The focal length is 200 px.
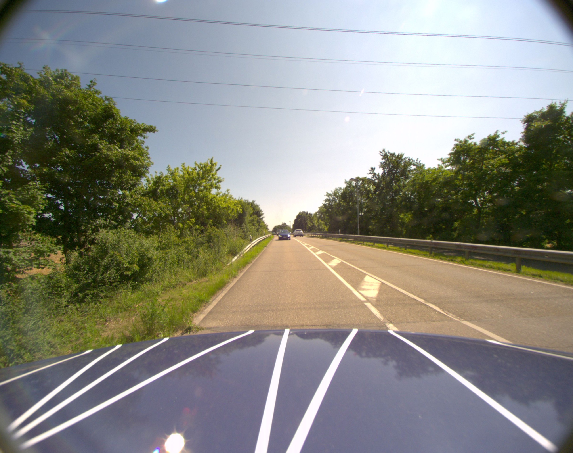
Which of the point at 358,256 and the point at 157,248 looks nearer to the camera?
the point at 157,248

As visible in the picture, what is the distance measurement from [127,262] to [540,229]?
54.4 feet

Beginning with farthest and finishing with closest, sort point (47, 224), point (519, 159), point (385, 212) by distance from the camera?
point (385, 212), point (519, 159), point (47, 224)

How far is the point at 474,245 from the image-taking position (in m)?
13.1

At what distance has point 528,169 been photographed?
10.3m

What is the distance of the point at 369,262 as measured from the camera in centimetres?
955

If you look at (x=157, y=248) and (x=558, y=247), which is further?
(x=558, y=247)

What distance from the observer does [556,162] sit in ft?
31.4

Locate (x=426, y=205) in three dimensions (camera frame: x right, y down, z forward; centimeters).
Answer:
(1131, -187, 1635)

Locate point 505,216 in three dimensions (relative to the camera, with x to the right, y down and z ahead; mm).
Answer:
(11920, -686, 11030)

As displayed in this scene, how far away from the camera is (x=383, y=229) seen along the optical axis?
2450 cm

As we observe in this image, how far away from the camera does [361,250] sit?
1437cm

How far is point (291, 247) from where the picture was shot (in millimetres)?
17423

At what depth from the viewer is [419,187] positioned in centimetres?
1590

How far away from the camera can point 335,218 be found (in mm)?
39886

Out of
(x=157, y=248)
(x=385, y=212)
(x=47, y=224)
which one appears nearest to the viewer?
(x=47, y=224)

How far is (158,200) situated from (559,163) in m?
20.0

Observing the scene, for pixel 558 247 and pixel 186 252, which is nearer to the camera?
pixel 186 252

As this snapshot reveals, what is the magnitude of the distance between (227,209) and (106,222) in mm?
5972

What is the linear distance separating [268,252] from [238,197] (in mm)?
7198

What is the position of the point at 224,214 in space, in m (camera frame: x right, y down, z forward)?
(-4.23, -0.93, 13.39)

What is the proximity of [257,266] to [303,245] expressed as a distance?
12.1 metres

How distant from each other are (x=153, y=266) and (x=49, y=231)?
4632 mm
